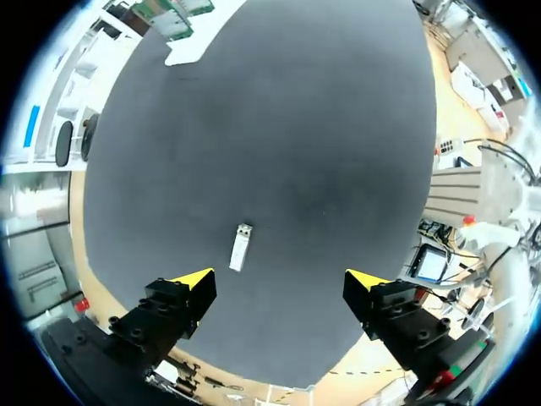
1. In this image, is the spot at (294, 68) over 36 centimetres away from the camera?
No
2. Which is at a greater distance from the camera, the spot at (140, 294) or the spot at (259, 97)?
The spot at (140, 294)
3. Camera-to-optical module near (240, 249) range?
19.3 centimetres
4. Tell me the distance between the spot at (259, 97) and the optical module near (240, 249).
18.1 centimetres
5. At what distance from the camera does the spot at (376, 226) appear?
18.3 centimetres
6. Which has more distance from the camera: the spot at (360, 106) or the spot at (162, 121)?
The spot at (162, 121)
